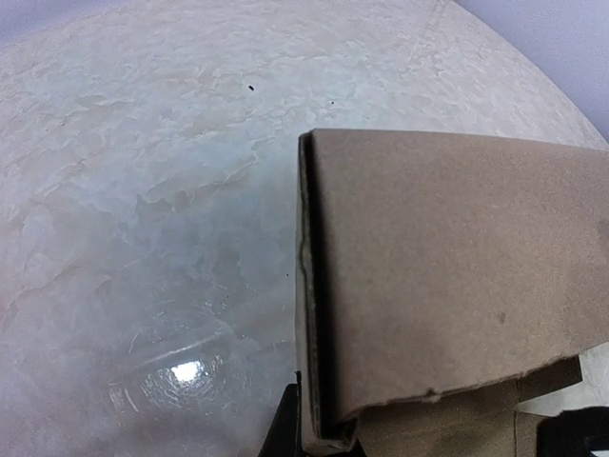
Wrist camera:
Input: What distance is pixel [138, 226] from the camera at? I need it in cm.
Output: 17.5
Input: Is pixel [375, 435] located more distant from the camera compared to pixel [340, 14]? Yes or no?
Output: No
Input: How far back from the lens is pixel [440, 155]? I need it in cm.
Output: 6.9
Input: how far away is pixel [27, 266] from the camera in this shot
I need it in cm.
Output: 14.7
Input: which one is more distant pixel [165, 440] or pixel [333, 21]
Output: pixel [333, 21]
